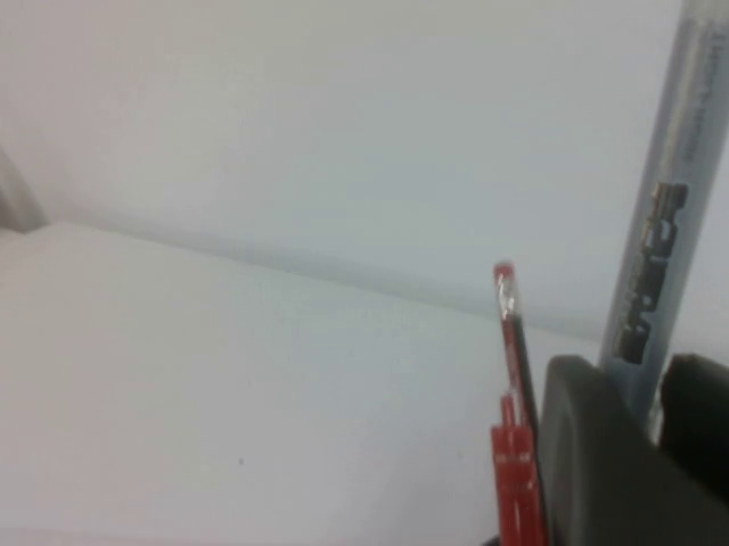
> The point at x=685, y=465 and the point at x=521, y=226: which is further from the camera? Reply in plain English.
The point at x=521, y=226.
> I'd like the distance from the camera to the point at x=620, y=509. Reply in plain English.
That's 6.9cm.
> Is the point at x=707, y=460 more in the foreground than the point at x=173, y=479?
Yep
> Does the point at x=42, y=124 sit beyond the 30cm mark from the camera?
Yep
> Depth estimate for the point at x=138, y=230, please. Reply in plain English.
About 76.5cm.
